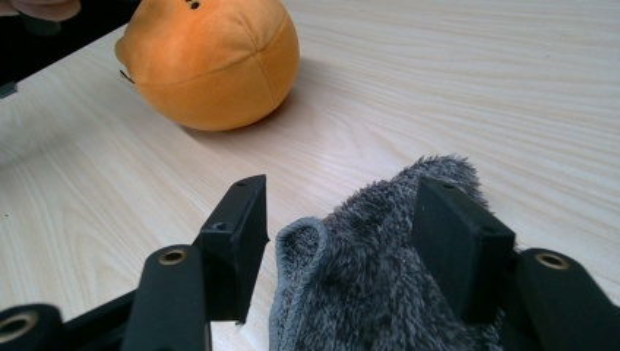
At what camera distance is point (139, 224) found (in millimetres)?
221

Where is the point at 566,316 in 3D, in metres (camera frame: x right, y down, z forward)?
(0.041, 0.023, 0.051)

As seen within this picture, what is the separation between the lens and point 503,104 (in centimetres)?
21.6

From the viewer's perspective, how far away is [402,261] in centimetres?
11.8

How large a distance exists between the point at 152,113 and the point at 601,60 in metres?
0.375

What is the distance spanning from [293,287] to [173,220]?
12.0 cm

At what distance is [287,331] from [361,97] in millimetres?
195

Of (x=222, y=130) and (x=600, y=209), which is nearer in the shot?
(x=600, y=209)

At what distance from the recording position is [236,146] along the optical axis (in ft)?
0.828

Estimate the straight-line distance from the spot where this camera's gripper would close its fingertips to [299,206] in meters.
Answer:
0.089

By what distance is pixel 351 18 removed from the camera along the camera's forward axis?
0.355 m

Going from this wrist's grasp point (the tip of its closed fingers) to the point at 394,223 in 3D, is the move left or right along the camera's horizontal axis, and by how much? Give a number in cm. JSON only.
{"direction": "right", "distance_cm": 2.8}

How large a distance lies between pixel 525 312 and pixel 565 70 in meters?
0.238

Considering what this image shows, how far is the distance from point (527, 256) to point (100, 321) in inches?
3.39

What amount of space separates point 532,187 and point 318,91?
0.174m

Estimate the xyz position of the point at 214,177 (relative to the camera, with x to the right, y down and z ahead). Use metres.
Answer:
(-0.070, 0.002, 0.234)

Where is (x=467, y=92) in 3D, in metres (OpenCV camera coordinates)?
(0.116, -0.060, 0.232)

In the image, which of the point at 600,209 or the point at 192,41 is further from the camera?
the point at 192,41

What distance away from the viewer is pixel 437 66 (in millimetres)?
261

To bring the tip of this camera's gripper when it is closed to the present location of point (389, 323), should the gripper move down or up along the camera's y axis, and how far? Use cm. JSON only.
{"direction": "down", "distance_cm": 4.0}

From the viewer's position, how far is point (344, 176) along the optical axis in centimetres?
20.7

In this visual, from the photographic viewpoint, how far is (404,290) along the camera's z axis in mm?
107

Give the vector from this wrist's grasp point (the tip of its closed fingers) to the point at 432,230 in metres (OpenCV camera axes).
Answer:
(0.025, 0.009, -0.024)

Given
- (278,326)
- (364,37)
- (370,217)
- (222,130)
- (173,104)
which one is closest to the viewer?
(278,326)

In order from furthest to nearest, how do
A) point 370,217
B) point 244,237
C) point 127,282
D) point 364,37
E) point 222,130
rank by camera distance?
1. point 364,37
2. point 222,130
3. point 127,282
4. point 370,217
5. point 244,237

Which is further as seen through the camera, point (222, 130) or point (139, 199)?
point (222, 130)

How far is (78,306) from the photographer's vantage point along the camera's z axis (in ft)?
0.619
